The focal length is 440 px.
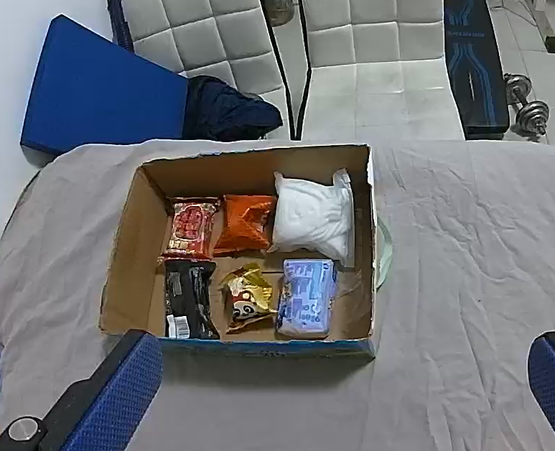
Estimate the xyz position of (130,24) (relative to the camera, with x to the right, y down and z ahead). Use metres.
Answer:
(-0.415, -0.533, 1.068)

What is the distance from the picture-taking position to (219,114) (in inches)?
45.23

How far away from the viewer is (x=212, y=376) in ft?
1.85

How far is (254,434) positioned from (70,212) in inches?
19.61

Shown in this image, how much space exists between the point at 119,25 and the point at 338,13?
1.970 ft

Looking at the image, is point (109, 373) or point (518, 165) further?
point (518, 165)

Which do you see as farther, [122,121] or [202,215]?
[122,121]

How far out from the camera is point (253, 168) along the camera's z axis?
0.62 meters

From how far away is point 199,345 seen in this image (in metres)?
0.51

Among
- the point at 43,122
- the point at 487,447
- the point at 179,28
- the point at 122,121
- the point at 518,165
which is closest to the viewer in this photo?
the point at 487,447

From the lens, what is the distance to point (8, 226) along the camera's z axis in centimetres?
76.3

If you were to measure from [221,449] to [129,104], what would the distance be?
80.2cm

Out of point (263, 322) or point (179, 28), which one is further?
point (179, 28)

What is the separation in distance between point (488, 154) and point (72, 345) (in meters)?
0.71

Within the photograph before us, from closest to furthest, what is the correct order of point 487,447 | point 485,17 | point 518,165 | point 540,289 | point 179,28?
point 487,447 < point 540,289 < point 518,165 < point 179,28 < point 485,17

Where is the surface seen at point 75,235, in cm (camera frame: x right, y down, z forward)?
(-35.6, 1.9, 71.9)

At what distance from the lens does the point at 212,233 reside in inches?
26.34

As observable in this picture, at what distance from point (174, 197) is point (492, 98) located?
1283 millimetres

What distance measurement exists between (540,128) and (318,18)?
0.92m

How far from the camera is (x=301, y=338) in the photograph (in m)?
0.55

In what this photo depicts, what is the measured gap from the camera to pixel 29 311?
2.173 ft

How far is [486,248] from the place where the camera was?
56.4cm

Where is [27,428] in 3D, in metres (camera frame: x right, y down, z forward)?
(-0.052, 0.041, 0.073)
